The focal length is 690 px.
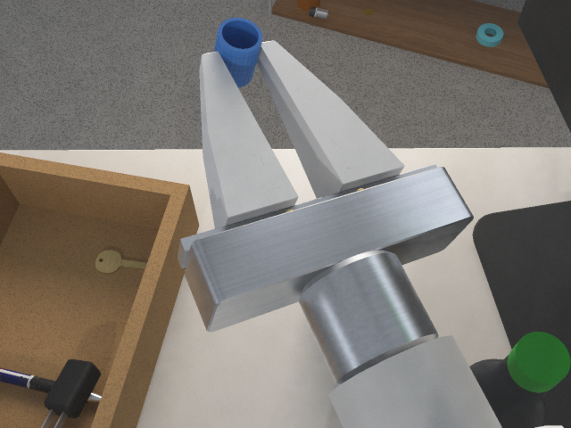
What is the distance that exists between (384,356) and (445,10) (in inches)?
71.54

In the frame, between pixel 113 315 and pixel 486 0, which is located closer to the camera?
pixel 113 315

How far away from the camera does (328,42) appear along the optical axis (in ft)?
6.151

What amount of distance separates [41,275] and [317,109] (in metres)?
0.440

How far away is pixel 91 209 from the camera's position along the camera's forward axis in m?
0.680

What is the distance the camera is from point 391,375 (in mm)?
248

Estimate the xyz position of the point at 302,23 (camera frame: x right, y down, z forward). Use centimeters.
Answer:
(4.6, -52.9, 191.2)

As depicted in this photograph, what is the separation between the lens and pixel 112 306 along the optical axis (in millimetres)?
646

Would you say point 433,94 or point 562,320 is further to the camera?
point 433,94

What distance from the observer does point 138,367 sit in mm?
568

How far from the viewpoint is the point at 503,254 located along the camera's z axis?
0.661 meters

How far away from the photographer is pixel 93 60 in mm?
1852

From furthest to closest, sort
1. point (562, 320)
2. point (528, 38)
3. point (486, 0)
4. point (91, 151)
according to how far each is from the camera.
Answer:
point (486, 0) > point (91, 151) > point (528, 38) > point (562, 320)

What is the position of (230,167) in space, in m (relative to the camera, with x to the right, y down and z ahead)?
(-0.023, -0.020, 0.289)

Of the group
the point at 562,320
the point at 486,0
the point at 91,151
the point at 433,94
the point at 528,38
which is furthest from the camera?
the point at 486,0

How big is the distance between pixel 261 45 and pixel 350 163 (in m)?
0.079

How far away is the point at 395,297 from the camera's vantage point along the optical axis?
10.45 inches

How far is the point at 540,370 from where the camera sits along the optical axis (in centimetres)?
37.8

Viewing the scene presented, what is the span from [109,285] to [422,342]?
453mm

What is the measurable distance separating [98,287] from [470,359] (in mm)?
352

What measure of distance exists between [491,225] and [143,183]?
33.8 centimetres

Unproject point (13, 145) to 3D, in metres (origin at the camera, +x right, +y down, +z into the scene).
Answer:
(-0.676, -0.170, 1.711)
